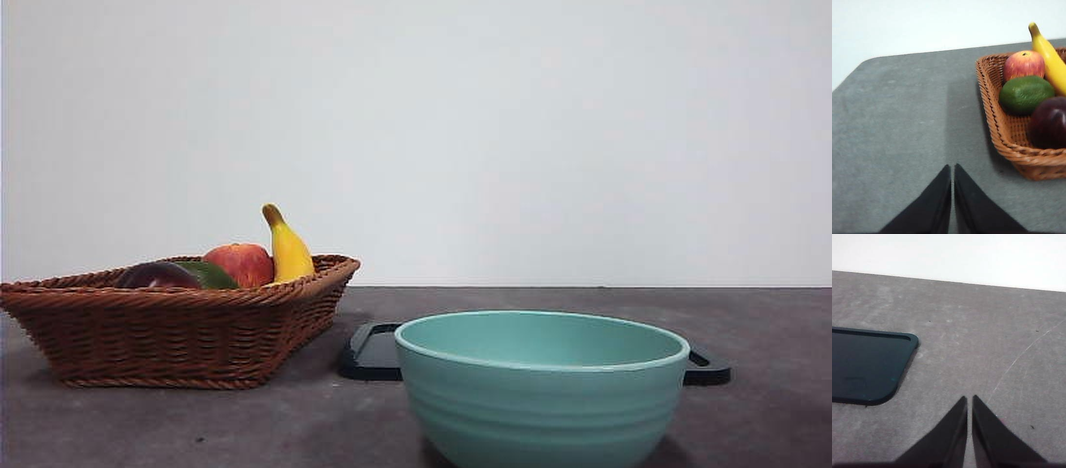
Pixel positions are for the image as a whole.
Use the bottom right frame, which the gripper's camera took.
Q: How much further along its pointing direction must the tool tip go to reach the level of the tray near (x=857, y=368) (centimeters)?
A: 17.6 centimeters in the pointing direction.
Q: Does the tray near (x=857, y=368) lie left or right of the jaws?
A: My answer: left.
